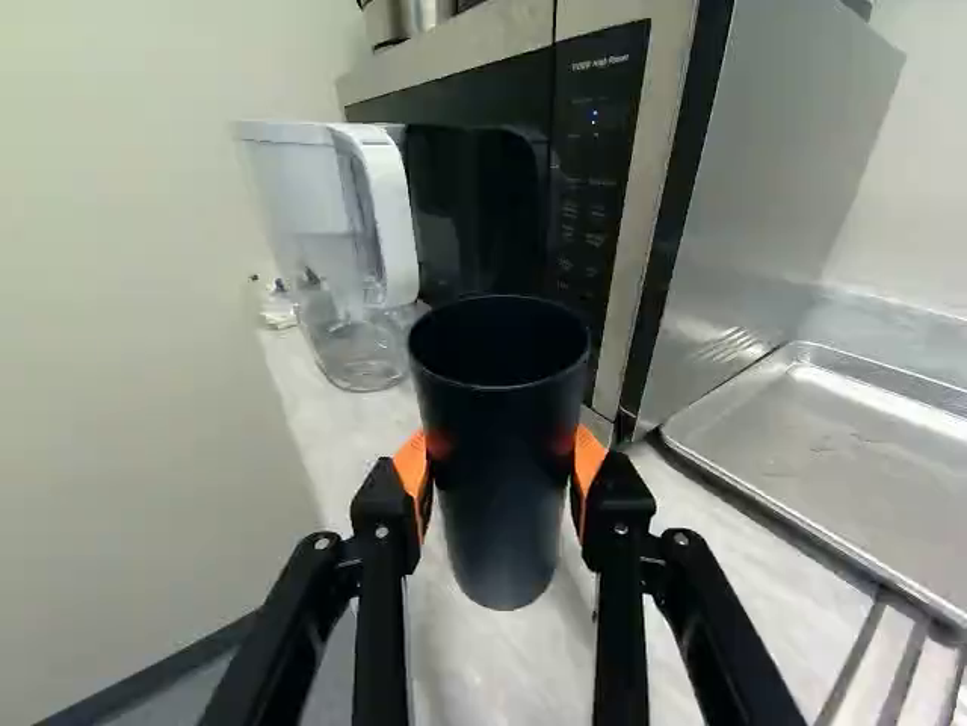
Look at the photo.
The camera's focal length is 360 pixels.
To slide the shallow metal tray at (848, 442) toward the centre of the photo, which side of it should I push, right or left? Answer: Right
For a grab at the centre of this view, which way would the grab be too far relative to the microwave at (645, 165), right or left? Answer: Left
